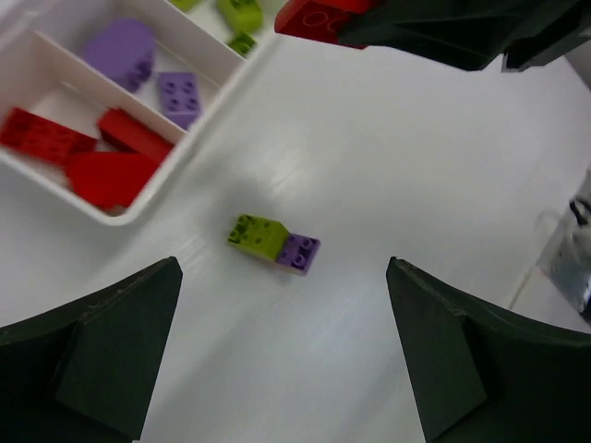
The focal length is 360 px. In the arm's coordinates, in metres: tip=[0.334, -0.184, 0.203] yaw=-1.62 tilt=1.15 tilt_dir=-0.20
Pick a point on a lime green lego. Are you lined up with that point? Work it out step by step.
Lime green lego: pixel (257, 235)
Spot straight below the gripper: (222, 293)
Gap right in the image ≈ 0.025 m
Gap up in the image ≈ 0.049 m
Image right, in the arm's axes = (cos(yaw), sin(yaw)) = (cos(-1.62), sin(-1.62)) = (-0.049, -0.999)
Image up, in the arm's axes = (-sin(yaw), cos(yaw)) = (0.999, -0.049)
Move = gap right × image right + gap up × image up = 0.025 × (-0.049, -0.999) + 0.049 × (0.999, -0.049) = (0.048, -0.027) m
New position = tip + move = (0.334, -0.184) + (0.048, -0.027) = (0.382, -0.211) m
Distance to move = √(0.048² + (-0.027)²) = 0.055 m
Lined up (within 0.02 m)? 0.055 ≥ 0.02, so no
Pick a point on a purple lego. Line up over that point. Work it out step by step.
Purple lego: pixel (120, 51)
Spot straight below the gripper: (222, 293)
Gap right in the image ≈ -0.100 m
Gap up in the image ≈ 0.194 m
Image right, in the arm's axes = (cos(yaw), sin(yaw)) = (cos(-1.62), sin(-1.62)) = (-0.049, -0.999)
Image up, in the arm's axes = (-sin(yaw), cos(yaw)) = (0.999, -0.049)
Move = gap right × image right + gap up × image up = -0.100 × (-0.049, -0.999) + 0.194 × (0.999, -0.049) = (0.199, 0.090) m
New position = tip + move = (0.334, -0.184) + (0.199, 0.090) = (0.533, -0.094) m
Distance to move = √(0.199² + 0.090²) = 0.218 m
Lined up before the move (within 0.02 m)? 0.218 ≥ 0.02, so no
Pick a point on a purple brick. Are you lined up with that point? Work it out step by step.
Purple brick: pixel (296, 256)
Spot straight below the gripper: (222, 293)
Gap right in the image ≈ 0.057 m
Gap up in the image ≈ 0.030 m
Image right, in the arm's axes = (cos(yaw), sin(yaw)) = (cos(-1.62), sin(-1.62)) = (-0.049, -0.999)
Image up, in the arm's axes = (-sin(yaw), cos(yaw)) = (0.999, -0.049)
Move = gap right × image right + gap up × image up = 0.057 × (-0.049, -0.999) + 0.030 × (0.999, -0.049) = (0.027, -0.058) m
New position = tip + move = (0.334, -0.184) + (0.027, -0.058) = (0.361, -0.242) m
Distance to move = √(0.027² + (-0.058)²) = 0.064 m
Lined up (within 0.02 m)? 0.064 ≥ 0.02, so no
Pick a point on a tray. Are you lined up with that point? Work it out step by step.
Tray: pixel (43, 32)
Spot straight below the gripper: (222, 293)
Gap right in the image ≈ -0.147 m
Gap up in the image ≈ 0.183 m
Image right, in the arm's axes = (cos(yaw), sin(yaw)) = (cos(-1.62), sin(-1.62)) = (-0.049, -0.999)
Image up, in the arm's axes = (-sin(yaw), cos(yaw)) = (0.999, -0.049)
Move = gap right × image right + gap up × image up = -0.147 × (-0.049, -0.999) + 0.183 × (0.999, -0.049) = (0.190, 0.138) m
New position = tip + move = (0.334, -0.184) + (0.190, 0.138) = (0.524, -0.046) m
Distance to move = √(0.190² + 0.138²) = 0.235 m
Lined up (within 0.02 m)? 0.235 ≥ 0.02, so no
